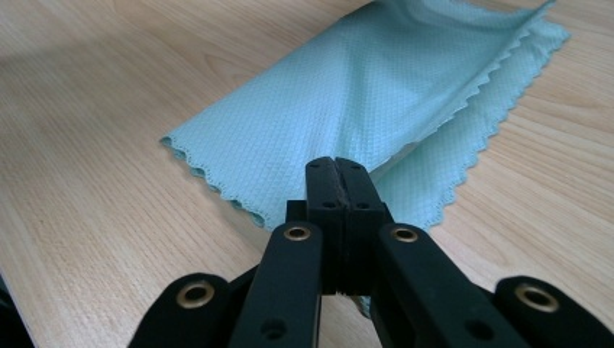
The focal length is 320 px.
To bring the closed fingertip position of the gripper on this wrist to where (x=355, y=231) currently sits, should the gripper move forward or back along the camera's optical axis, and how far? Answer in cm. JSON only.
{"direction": "back", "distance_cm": 3.3}

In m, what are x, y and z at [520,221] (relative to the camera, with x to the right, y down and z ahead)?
(0.091, 0.020, 0.132)

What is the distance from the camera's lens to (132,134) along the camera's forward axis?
0.537ft

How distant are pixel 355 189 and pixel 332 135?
0.235ft

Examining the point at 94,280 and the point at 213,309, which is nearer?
the point at 213,309

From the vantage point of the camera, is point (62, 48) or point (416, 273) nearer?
point (416, 273)

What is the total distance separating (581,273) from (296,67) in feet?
0.551

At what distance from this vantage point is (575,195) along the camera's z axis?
0.141 metres

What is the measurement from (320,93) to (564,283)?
13.7 centimetres

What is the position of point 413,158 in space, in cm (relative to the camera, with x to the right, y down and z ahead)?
(5.2, -0.8, 15.2)

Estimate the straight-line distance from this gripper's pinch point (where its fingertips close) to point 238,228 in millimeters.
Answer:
44

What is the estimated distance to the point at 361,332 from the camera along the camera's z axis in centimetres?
10.7

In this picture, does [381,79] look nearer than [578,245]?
No

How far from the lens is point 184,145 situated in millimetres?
156

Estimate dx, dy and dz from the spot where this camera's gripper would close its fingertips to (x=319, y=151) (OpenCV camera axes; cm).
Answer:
(-0.3, -1.9, 3.6)

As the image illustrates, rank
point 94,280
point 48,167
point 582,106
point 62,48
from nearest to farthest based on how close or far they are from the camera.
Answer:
point 94,280, point 48,167, point 582,106, point 62,48

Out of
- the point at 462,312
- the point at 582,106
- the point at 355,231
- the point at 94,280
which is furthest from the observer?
the point at 582,106

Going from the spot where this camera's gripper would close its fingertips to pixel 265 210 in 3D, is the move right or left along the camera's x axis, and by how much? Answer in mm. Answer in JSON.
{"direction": "left", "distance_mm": 25}

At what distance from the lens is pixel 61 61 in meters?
0.203

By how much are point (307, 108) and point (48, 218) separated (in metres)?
0.130

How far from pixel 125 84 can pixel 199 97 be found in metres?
0.049

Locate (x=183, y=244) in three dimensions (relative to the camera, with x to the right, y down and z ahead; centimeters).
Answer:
(-4.9, 2.8, 12.7)

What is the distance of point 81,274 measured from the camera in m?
0.119

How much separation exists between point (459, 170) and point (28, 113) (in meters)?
0.230

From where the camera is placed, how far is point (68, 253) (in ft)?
0.408

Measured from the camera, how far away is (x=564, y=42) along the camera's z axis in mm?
219

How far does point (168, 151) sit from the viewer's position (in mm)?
156
